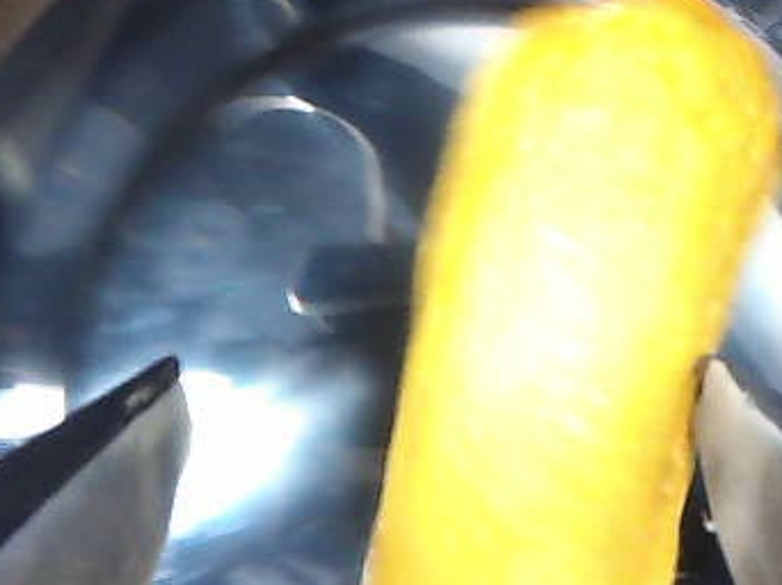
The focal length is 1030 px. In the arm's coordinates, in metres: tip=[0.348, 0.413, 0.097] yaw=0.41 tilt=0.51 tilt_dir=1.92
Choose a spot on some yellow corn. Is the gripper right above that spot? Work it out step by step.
Yellow corn: pixel (579, 396)
Where the gripper would land: (444, 383)
Error right in the image: about 0.015 m
Error up in the image: about -0.001 m
Image right, in the arm's axes = (cos(yaw), sin(yaw)) = (cos(0.41), sin(0.41)) = (0.917, 0.399)
Image up, in the arm's axes = (-sin(yaw), cos(yaw)) = (-0.399, 0.917)
Move = error right * image right + error up * image up = 0.015 * (0.917, 0.399) + (-0.001) * (-0.399, 0.917) = (0.014, 0.005) m
Goal = tip + move = (0.348, 0.413) + (0.014, 0.005) = (0.362, 0.418) m
Length of the move = sqrt(0.014^2 + 0.005^2) = 0.015 m
Lined up (within 0.02 m)? 0.015 < 0.02, so yes
